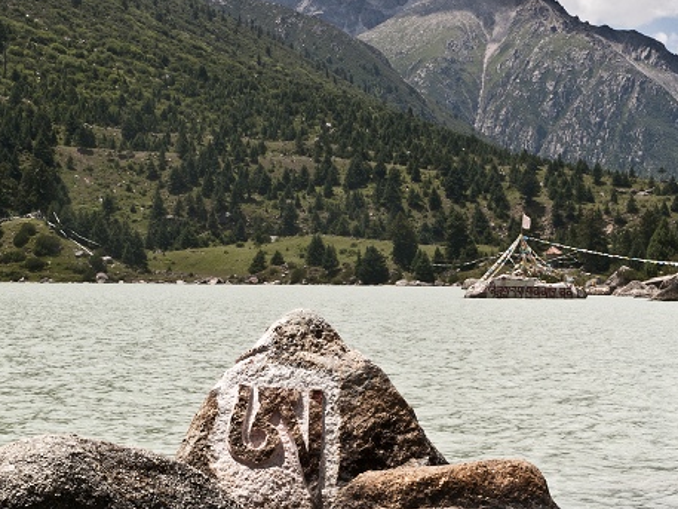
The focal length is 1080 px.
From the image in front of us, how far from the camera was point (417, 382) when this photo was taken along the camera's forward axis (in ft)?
133

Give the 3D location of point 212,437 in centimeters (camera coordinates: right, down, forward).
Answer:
(-215, 311, 1833)

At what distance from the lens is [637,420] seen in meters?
30.2

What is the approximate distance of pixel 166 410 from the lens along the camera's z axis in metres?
30.3

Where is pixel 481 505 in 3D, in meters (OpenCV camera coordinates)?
(2.03, 3.58, 15.24)

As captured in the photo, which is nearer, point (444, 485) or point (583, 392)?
point (444, 485)

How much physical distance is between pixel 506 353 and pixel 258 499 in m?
39.2

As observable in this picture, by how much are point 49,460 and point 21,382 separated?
82.0ft

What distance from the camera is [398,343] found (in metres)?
62.1

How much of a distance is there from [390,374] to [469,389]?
548 centimetres

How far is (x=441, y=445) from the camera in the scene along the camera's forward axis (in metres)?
25.0

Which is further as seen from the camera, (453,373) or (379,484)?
(453,373)

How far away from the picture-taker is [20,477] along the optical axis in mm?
14052

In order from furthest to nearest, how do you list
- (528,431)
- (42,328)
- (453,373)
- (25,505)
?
(42,328), (453,373), (528,431), (25,505)

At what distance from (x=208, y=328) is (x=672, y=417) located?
47.3 meters

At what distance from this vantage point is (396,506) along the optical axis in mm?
15273

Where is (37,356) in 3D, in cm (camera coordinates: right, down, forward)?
(-1369, 466, 4911)

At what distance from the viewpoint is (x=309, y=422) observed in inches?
711

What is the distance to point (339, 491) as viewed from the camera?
1719 centimetres

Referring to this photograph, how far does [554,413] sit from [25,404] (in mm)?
15521

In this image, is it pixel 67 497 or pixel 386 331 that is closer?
pixel 67 497

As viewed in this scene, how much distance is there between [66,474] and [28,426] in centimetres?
1352

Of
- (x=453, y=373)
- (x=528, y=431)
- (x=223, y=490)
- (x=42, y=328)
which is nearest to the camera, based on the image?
(x=223, y=490)
